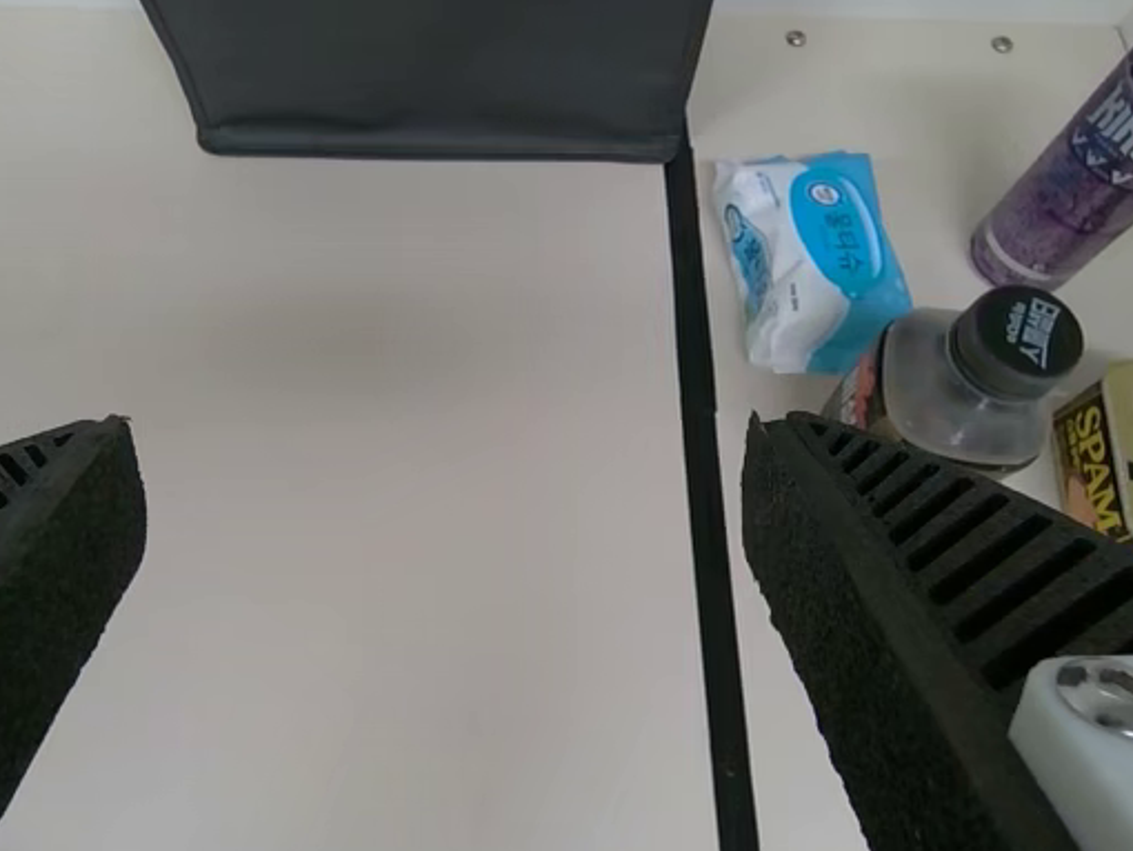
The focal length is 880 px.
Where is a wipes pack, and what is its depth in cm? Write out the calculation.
Pixel: (818, 272)
Opposite edges: (736, 277), (890, 244)
Size in the image = √((890 - 736)² + (277 - 244)²) = 157 px
Physical size ≈ 8.2 cm
Depth = focal length × physical size / size in the image = 880 × 8.2 / 157 = 46.0 cm
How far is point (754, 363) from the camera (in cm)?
46.7
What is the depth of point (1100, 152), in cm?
40.7
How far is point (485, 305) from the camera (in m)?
0.495
